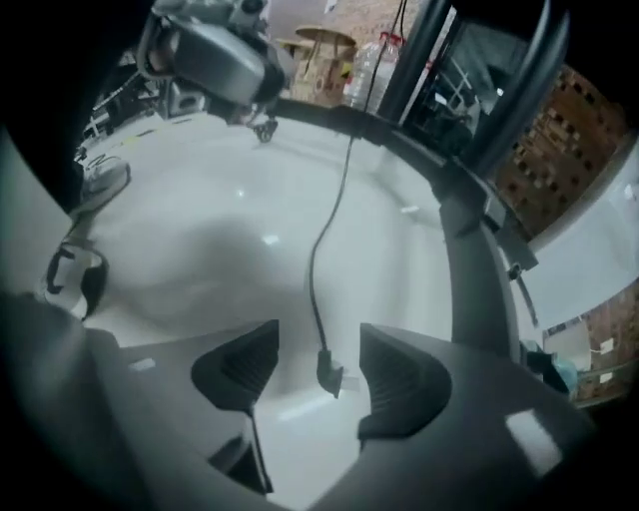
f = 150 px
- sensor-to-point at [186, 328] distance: 13 cm.
